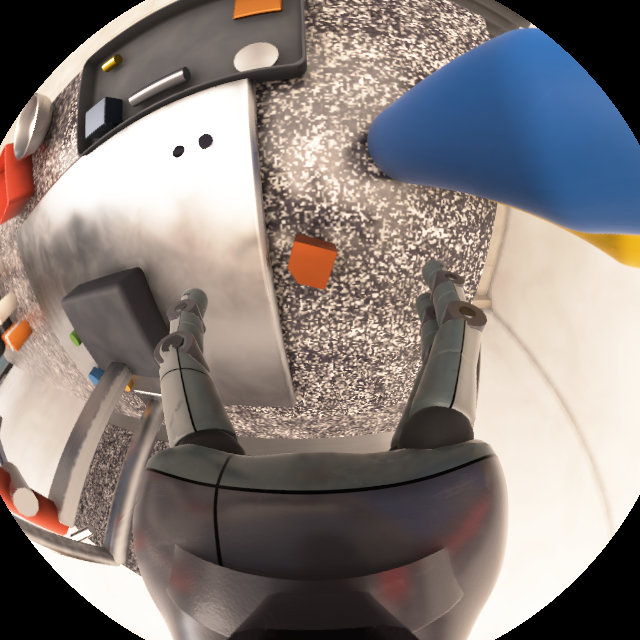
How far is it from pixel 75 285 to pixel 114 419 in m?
0.924

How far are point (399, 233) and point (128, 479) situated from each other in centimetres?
49.5

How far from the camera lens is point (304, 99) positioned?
111 millimetres

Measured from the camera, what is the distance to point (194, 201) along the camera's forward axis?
0.142 meters

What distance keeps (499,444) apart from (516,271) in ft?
3.306

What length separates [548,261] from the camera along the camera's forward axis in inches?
26.39

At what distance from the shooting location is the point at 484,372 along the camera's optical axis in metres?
0.820

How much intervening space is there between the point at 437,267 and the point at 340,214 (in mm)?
102

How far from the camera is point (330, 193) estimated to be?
162 millimetres

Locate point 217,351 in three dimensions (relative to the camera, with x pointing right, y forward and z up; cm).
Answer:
(-12.2, 24.0, -3.7)

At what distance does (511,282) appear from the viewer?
3.257 feet

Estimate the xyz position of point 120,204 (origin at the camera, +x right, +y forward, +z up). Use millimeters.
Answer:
(-193, 128, 112)

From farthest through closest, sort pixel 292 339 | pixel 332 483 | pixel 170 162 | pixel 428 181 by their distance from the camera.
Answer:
pixel 292 339 > pixel 170 162 > pixel 428 181 > pixel 332 483

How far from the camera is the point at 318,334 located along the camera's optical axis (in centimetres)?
25.2

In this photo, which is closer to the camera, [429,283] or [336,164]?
[429,283]

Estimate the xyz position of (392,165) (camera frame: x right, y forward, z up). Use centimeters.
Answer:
(4.8, 11.6, 10.3)

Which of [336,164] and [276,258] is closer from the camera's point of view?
[336,164]

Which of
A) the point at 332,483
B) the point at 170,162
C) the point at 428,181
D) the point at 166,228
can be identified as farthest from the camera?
the point at 166,228

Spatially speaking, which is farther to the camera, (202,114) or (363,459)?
(202,114)

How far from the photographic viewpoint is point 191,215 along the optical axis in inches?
5.85

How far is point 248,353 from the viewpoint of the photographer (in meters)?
0.243

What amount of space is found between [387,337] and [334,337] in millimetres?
65

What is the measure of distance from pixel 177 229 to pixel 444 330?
0.207 metres
